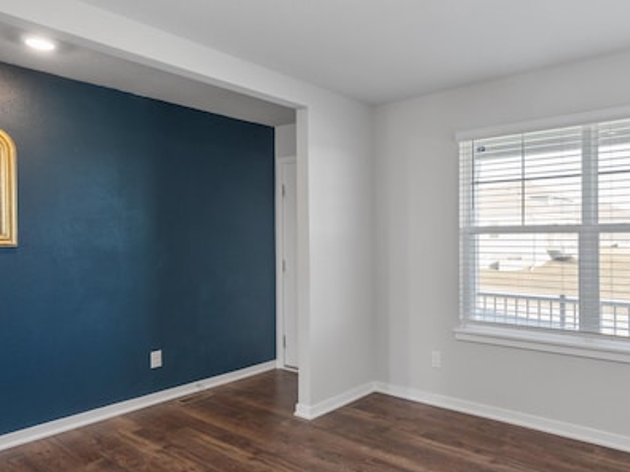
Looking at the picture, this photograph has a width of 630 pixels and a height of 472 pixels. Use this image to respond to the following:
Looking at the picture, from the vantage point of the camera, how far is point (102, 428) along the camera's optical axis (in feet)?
12.1

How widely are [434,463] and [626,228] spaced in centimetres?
184

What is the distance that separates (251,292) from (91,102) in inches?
84.3

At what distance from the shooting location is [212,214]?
15.3 ft

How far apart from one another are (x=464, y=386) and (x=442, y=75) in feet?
7.59

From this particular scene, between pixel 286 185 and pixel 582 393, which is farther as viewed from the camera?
pixel 286 185

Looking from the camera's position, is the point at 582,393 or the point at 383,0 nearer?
the point at 383,0

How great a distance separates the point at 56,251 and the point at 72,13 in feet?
6.00

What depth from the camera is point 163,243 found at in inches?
170

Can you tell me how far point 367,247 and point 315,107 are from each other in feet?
4.13

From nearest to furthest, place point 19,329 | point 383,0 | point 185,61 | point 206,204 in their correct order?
point 383,0
point 185,61
point 19,329
point 206,204

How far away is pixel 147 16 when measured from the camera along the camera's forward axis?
8.65 ft

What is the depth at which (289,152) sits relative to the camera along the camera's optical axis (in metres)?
5.06

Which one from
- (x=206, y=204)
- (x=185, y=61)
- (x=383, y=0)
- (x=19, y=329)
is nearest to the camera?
(x=383, y=0)

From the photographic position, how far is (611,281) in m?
2.86

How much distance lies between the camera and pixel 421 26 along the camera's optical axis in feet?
8.44

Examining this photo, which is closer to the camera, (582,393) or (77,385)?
(582,393)

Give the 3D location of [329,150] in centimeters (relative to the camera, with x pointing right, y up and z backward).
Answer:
(13, 67, -385)

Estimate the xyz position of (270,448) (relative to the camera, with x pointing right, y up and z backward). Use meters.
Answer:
(-0.26, -1.35, -3.15)

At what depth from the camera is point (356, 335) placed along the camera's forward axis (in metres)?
4.06

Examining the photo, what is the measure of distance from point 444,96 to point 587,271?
1710 mm

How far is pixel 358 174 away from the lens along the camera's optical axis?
411 cm

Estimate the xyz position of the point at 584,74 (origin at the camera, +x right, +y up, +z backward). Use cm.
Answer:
(175, 105, -295)
